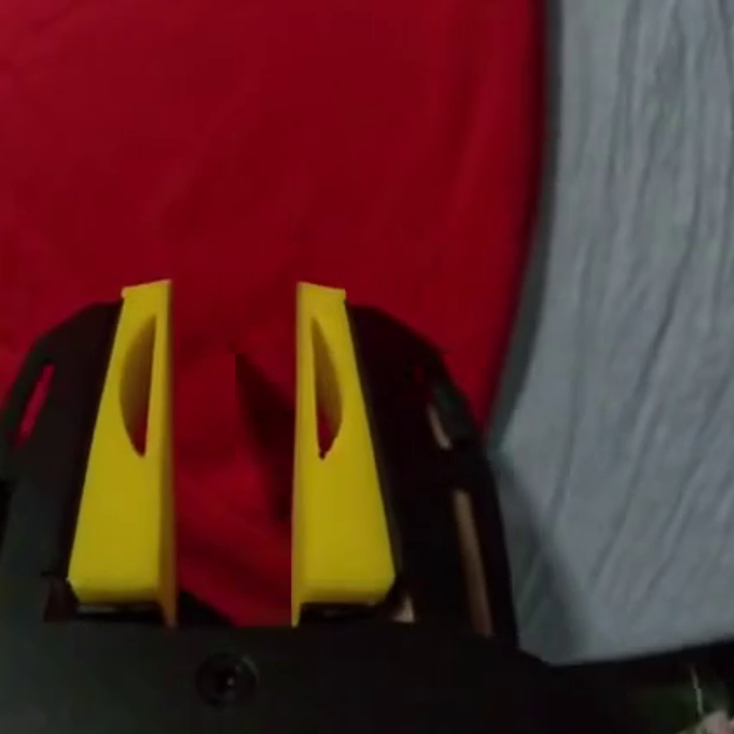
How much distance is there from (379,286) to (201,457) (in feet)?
0.354

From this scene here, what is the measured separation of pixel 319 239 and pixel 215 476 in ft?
0.360

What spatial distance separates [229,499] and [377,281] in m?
0.111

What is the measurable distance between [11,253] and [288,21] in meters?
0.220

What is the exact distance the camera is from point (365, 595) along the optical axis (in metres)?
0.067

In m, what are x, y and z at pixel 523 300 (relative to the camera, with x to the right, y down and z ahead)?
(0.053, -0.021, 0.159)

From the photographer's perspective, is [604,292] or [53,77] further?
[53,77]

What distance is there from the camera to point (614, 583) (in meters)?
0.159

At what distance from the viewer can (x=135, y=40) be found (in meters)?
0.189

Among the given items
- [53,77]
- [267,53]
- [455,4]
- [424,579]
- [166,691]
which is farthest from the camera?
[53,77]

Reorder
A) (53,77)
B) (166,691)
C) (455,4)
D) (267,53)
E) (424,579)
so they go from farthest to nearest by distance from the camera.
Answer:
(53,77) > (267,53) > (455,4) > (424,579) > (166,691)

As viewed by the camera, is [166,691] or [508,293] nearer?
[166,691]

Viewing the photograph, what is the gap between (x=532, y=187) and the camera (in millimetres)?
144

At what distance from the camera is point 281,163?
6.82 inches

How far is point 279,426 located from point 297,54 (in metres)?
0.147

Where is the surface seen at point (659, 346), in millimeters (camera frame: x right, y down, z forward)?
(95, -4, 146)

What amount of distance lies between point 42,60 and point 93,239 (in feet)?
0.455

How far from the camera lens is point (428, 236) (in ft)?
0.517

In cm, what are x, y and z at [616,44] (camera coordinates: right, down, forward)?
(9.1, -10.2, 13.4)

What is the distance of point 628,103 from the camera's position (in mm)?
137

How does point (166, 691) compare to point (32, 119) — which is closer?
point (166, 691)

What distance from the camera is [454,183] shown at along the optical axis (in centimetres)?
15.1

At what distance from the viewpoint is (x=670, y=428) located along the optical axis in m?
0.148
